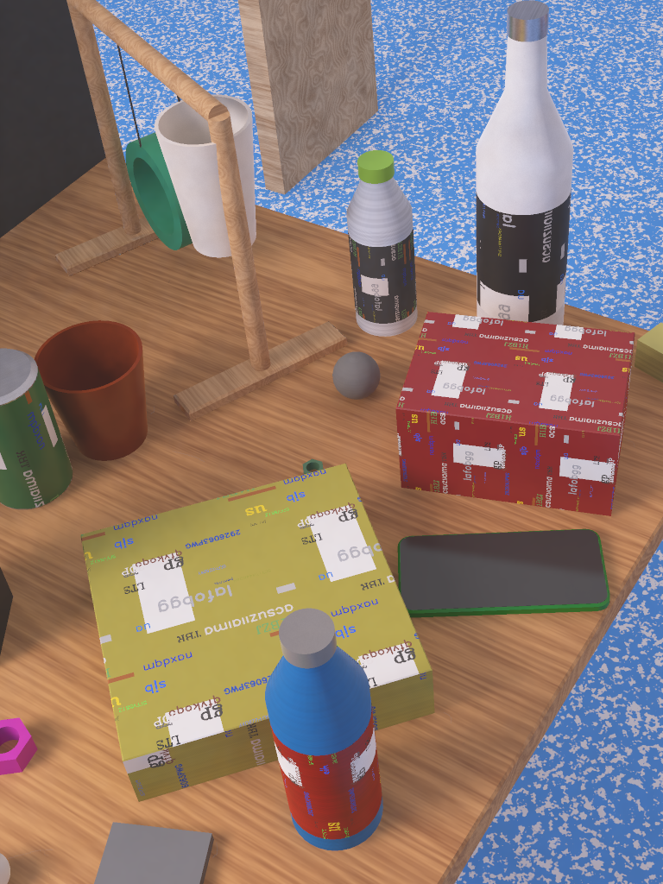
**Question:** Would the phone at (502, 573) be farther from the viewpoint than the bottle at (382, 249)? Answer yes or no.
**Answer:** no

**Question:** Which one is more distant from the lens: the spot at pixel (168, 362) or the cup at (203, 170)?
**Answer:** the spot at pixel (168, 362)

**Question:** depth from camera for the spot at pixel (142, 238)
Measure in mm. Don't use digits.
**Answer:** one thousand two hundred thirty-nine millimetres

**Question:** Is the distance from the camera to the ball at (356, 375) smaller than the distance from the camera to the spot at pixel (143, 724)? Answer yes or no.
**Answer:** no

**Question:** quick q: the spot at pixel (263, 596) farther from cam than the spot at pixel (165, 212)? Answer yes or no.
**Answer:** no

